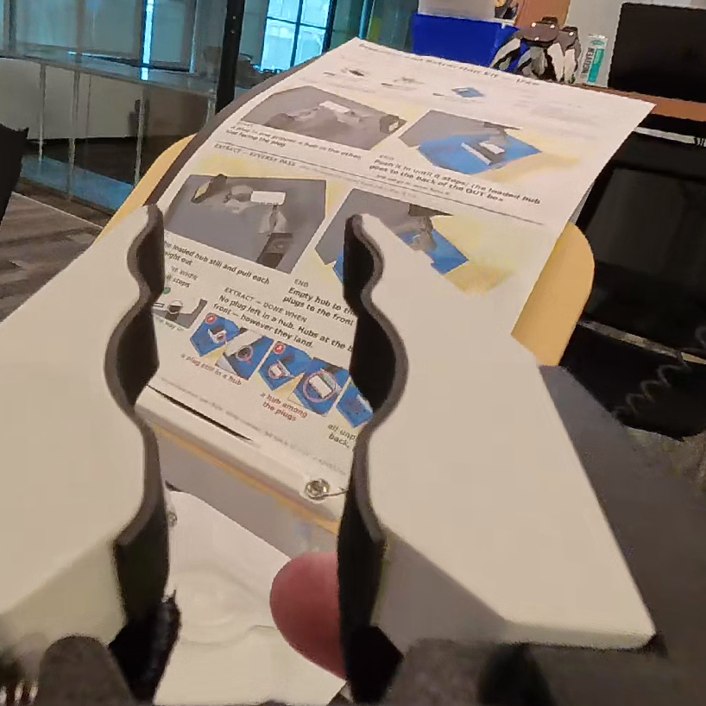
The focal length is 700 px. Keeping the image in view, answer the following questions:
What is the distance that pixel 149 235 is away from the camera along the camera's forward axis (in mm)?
117

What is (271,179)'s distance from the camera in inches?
19.70

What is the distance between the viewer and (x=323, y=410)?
1.329 feet

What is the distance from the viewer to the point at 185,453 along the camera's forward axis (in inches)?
26.99

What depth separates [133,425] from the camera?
0.266ft

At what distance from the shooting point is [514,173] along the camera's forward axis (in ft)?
1.55

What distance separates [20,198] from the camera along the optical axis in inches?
165.20

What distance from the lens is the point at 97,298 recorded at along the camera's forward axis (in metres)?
0.10

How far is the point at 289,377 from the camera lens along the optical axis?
420 mm
